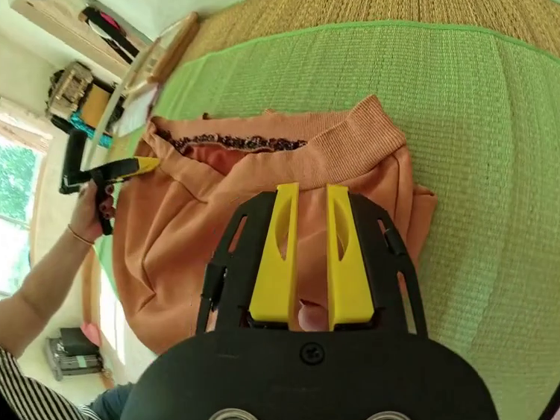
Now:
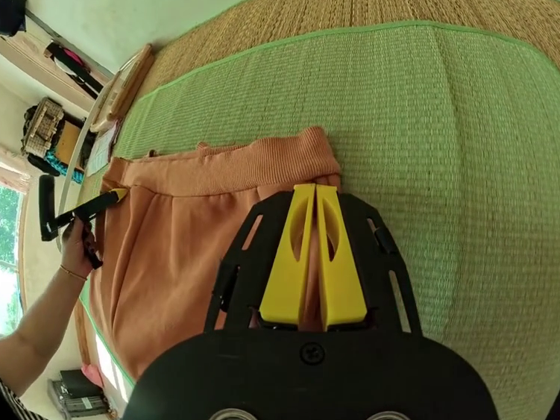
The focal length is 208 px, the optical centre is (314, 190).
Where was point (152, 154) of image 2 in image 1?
[205, 117]
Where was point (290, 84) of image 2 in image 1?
[363, 66]
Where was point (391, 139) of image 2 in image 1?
[459, 131]
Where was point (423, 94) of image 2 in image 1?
[487, 96]
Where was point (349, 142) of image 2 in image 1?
[421, 127]
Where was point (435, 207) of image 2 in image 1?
[491, 193]
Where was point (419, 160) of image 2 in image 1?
[481, 152]
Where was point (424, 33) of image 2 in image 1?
[487, 41]
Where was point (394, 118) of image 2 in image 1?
[461, 113]
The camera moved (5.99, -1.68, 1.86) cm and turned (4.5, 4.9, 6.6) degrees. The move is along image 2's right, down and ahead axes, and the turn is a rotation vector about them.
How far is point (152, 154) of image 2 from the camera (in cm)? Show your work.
Same point in image 1: (205, 117)
Lens distortion: too large to triangulate
Estimated depth ≈ 32.0 cm
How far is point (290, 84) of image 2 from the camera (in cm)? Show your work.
Same point in image 1: (363, 66)
Lens distortion: too large to triangulate
Estimated depth ≈ 26.1 cm
